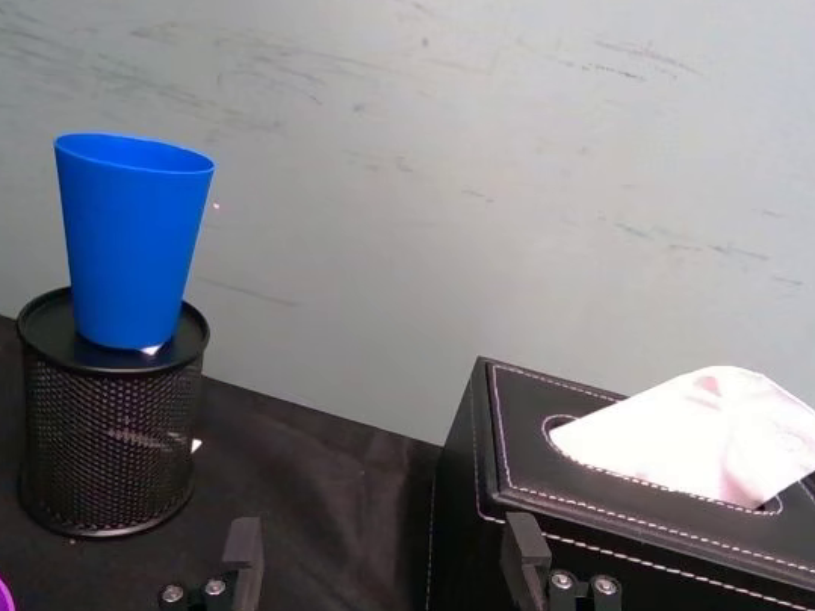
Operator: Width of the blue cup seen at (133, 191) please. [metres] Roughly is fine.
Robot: 0.05
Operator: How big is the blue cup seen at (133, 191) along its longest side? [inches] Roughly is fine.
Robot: 4
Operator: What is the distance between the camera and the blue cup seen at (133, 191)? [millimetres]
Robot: 220
